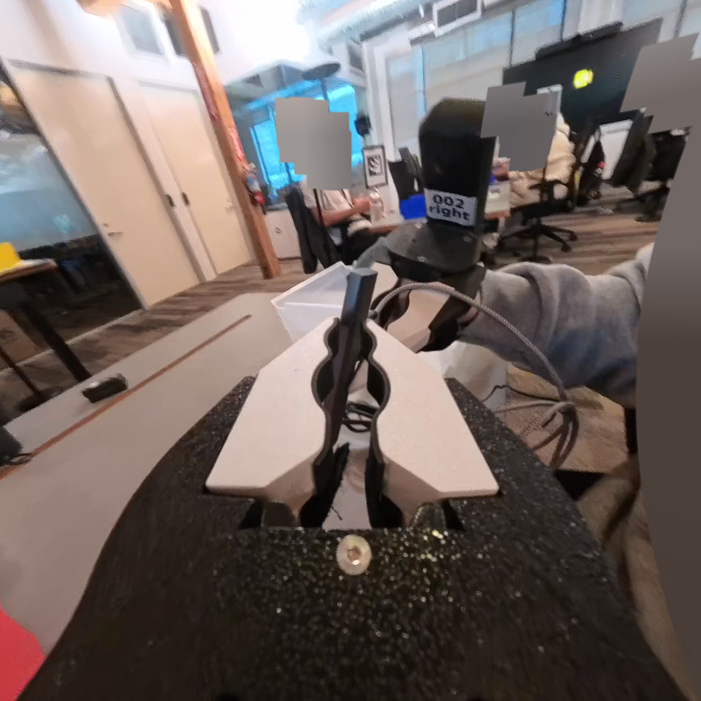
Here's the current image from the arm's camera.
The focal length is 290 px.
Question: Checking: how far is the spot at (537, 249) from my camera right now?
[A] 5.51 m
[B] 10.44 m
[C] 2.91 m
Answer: C

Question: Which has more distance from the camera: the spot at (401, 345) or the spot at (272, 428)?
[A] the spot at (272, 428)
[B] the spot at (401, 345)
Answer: B

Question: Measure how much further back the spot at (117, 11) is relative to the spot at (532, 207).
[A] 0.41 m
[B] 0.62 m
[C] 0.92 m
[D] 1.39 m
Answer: B

